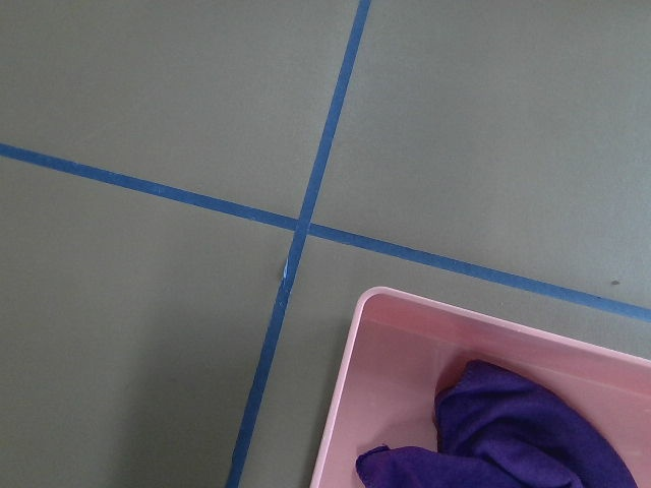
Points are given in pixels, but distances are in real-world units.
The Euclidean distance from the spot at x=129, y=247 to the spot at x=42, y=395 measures 12 cm.
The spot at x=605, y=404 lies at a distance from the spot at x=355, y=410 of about 20 cm.
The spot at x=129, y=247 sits 37 cm from the camera.
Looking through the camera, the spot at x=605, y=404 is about 37 cm away.
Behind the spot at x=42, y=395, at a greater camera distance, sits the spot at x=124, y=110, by 5 cm.
